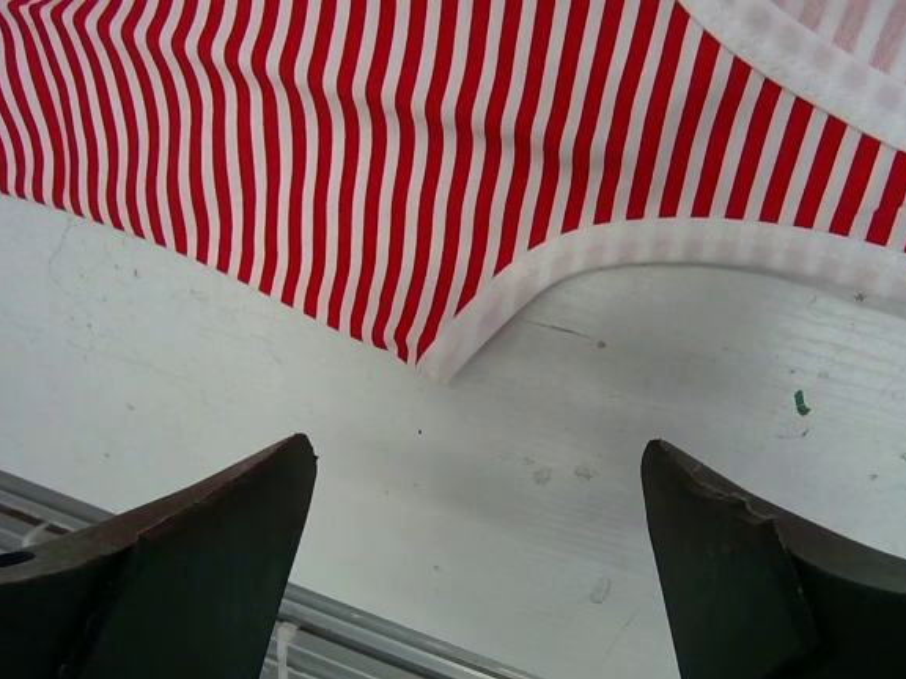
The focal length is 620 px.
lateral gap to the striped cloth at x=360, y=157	Left 1.6 inches.
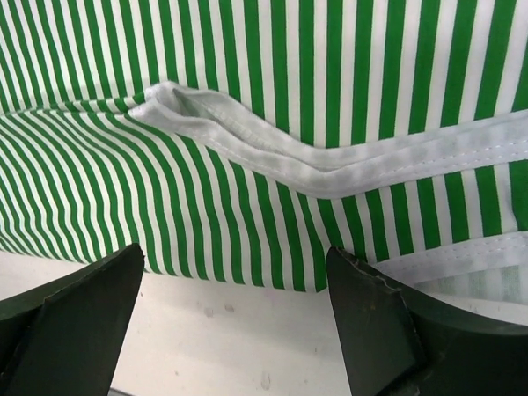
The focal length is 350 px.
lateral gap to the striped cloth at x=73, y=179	Left 3.7 inches.
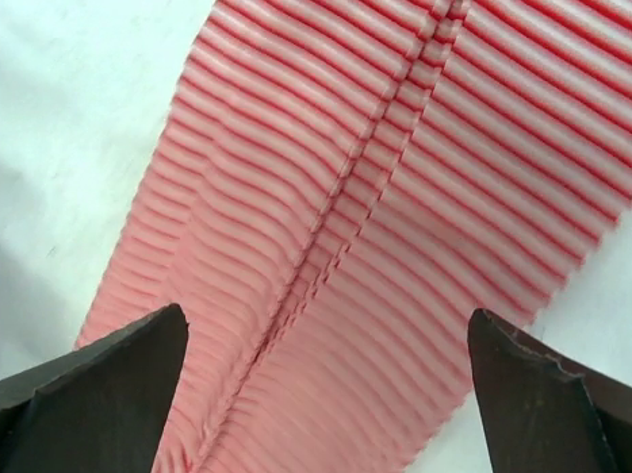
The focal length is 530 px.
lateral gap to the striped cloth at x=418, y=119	Right 1.3 inches.
